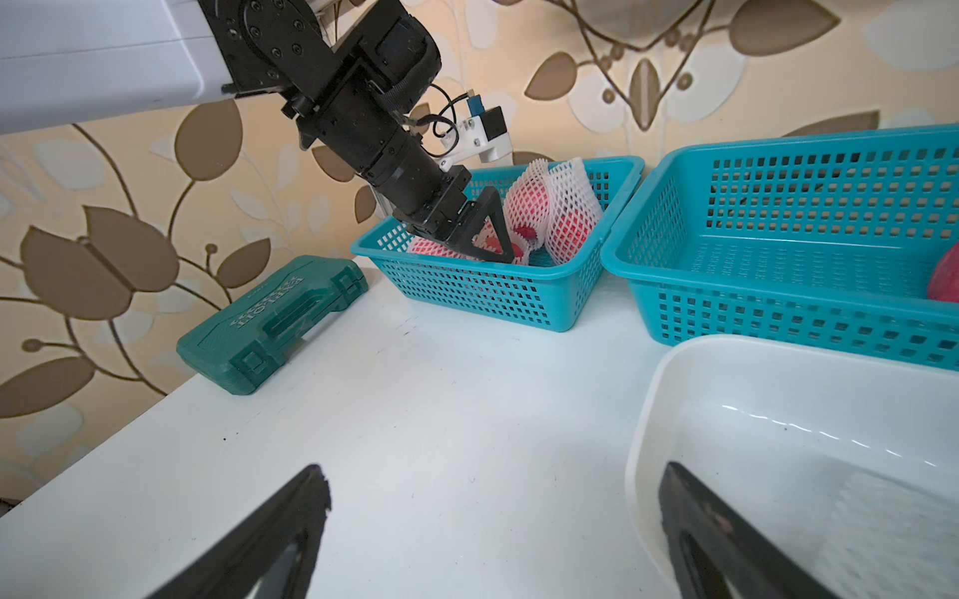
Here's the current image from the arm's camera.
Measured against the claw, the white tray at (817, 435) lies right.
The white tray appears at a camera distance of 23.1 centimeters.
